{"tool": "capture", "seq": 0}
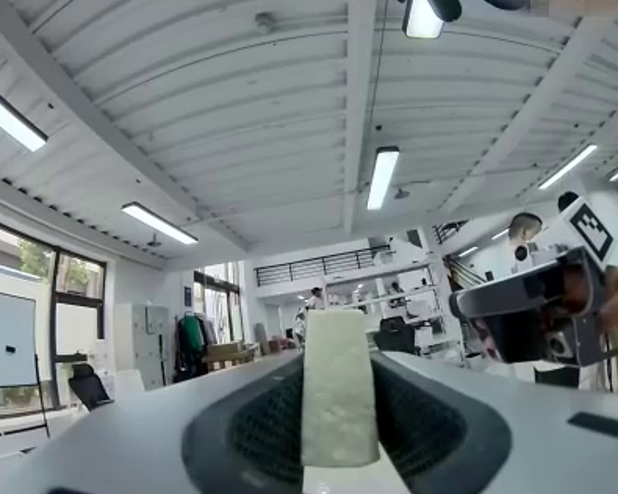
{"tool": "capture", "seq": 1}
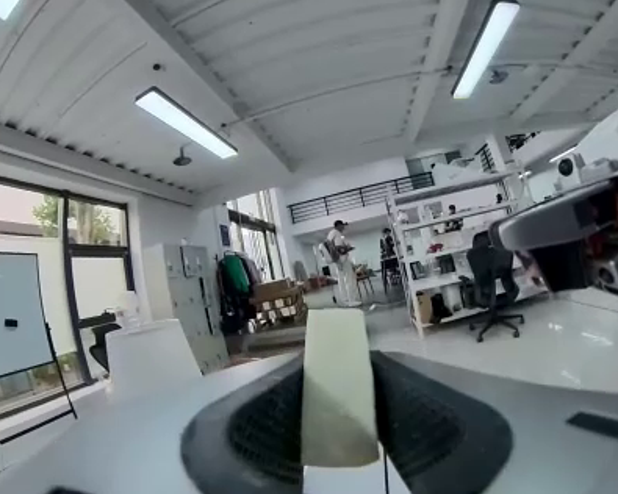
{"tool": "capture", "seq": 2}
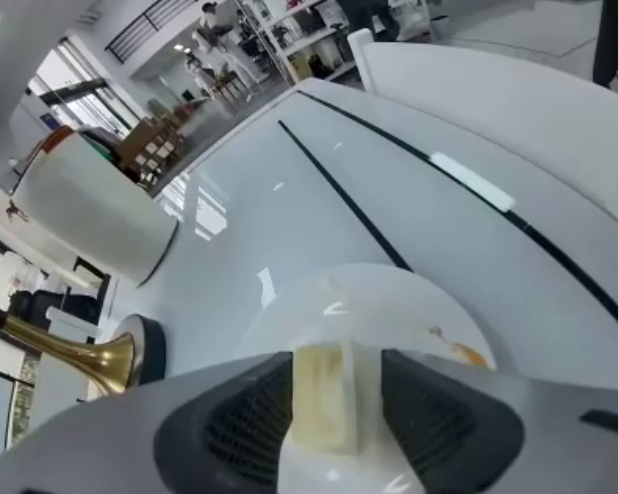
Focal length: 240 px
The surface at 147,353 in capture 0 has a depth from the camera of 3.27m.
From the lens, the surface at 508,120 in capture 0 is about 1.91m away.
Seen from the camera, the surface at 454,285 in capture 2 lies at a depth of 0.12m.
